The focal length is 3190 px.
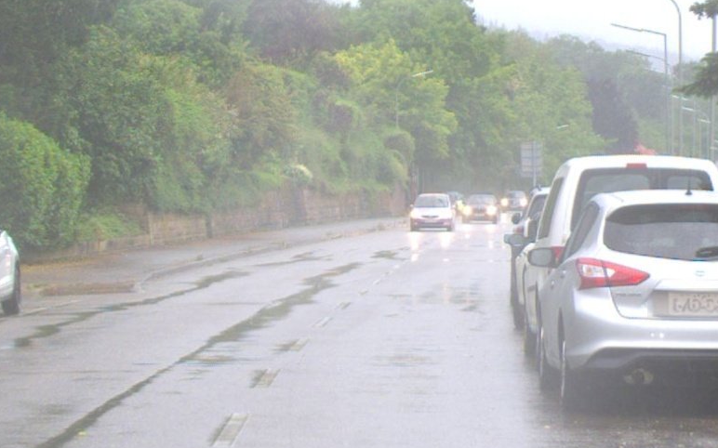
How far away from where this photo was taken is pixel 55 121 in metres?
64.1

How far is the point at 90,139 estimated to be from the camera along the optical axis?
223 feet

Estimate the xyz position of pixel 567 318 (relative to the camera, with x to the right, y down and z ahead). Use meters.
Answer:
(1.61, 0.73, 24.60)

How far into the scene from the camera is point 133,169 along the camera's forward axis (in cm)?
7130

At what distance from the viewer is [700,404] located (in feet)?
70.4

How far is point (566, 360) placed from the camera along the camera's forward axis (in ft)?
80.2

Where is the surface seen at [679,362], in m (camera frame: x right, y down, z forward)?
(2.15, 0.92, 21.35)

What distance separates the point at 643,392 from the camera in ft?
69.3

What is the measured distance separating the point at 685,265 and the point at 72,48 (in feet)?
156

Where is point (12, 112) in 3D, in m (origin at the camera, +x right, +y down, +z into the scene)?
(-6.90, -2.22, 63.38)

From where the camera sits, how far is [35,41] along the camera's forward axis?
6560 centimetres

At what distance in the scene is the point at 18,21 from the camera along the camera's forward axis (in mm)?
65554

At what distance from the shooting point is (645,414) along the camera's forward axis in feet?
69.0
